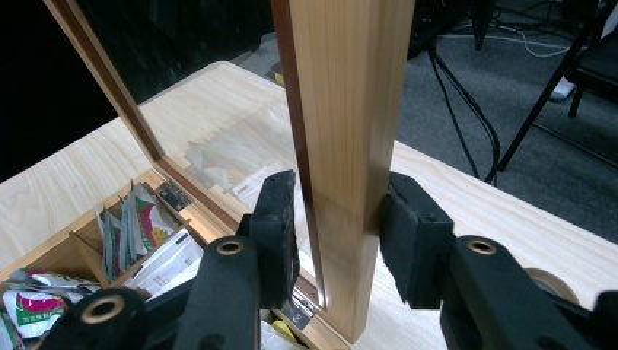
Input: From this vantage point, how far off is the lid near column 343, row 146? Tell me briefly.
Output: Depth: 0.074 meters.
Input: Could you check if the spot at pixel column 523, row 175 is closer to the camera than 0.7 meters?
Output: No.
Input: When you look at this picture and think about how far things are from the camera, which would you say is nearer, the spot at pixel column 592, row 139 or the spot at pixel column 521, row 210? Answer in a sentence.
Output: The closer one is the spot at pixel column 521, row 210.
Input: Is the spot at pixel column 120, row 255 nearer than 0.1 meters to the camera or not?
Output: No.
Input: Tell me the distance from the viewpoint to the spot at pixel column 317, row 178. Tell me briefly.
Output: Somewhere near 0.088 meters.
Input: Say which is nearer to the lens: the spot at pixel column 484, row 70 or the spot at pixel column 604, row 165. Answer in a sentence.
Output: The spot at pixel column 604, row 165 is nearer the lens.
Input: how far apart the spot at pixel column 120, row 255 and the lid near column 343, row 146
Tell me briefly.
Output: approx 0.217 meters
